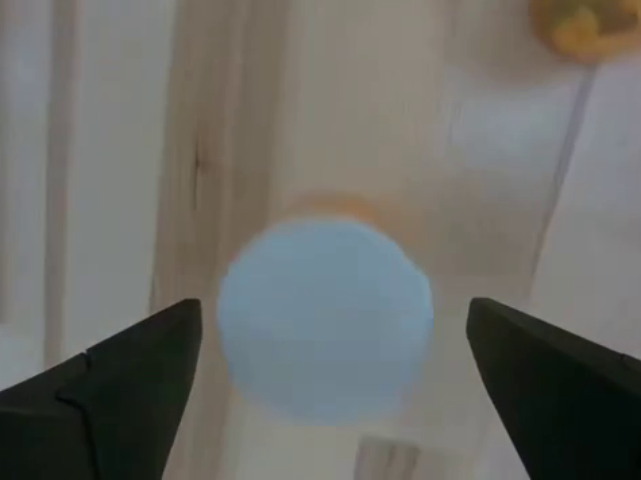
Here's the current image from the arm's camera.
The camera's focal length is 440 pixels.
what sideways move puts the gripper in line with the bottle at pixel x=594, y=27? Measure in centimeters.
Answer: 7.5 right
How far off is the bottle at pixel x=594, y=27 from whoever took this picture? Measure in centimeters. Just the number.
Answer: 12.4
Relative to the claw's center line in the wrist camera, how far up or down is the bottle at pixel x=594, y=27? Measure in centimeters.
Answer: 6.9 up
